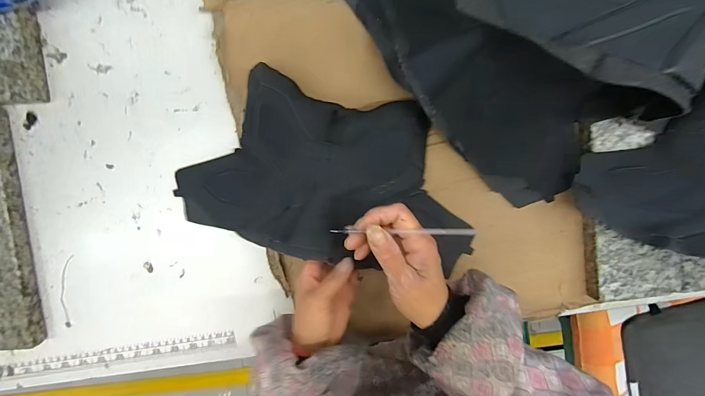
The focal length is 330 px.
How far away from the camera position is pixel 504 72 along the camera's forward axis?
29.9 cm

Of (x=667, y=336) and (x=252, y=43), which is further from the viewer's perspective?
(x=667, y=336)

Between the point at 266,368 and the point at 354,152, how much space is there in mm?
225

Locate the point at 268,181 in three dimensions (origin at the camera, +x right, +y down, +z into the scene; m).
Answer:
(-0.095, -0.018, 0.369)

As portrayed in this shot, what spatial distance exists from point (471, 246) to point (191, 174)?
358 millimetres

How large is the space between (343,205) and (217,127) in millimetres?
185

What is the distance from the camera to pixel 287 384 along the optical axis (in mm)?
290

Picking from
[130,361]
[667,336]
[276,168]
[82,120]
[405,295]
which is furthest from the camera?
[667,336]

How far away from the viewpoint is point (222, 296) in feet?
1.412

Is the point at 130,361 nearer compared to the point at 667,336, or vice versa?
the point at 130,361

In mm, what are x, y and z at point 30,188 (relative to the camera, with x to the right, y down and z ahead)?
(-402, -12, 407)

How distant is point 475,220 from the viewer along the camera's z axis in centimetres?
40.0

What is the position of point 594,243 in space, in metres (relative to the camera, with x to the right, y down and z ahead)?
(0.289, 0.054, 0.389)

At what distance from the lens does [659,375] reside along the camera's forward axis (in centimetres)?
61.7

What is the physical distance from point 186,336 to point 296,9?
43.7 cm

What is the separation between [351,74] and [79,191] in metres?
0.367

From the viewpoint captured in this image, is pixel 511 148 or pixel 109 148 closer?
pixel 511 148

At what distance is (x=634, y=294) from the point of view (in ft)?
1.284

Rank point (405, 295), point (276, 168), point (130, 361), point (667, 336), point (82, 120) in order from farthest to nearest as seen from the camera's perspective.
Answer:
1. point (667, 336)
2. point (130, 361)
3. point (82, 120)
4. point (276, 168)
5. point (405, 295)

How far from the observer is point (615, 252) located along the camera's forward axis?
0.386 meters

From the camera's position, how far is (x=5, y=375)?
0.435 meters

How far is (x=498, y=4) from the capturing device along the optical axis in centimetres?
22.7

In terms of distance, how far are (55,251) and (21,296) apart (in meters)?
0.062
